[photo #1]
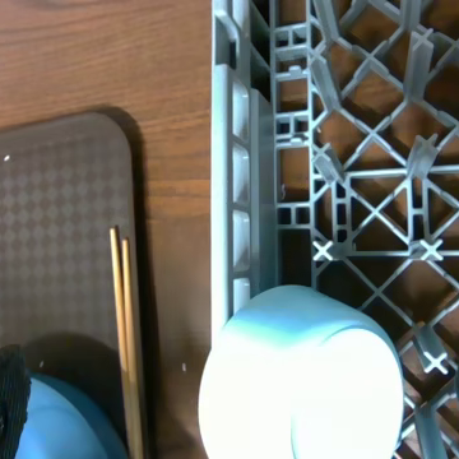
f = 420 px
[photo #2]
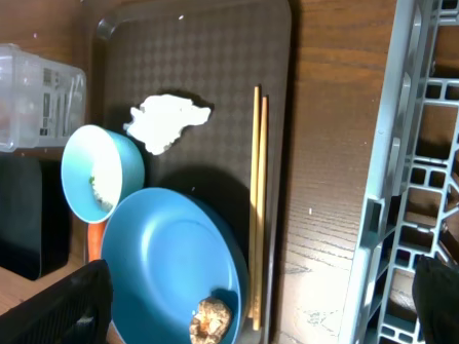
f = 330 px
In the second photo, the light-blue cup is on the left.
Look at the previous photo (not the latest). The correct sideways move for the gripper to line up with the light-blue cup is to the right.
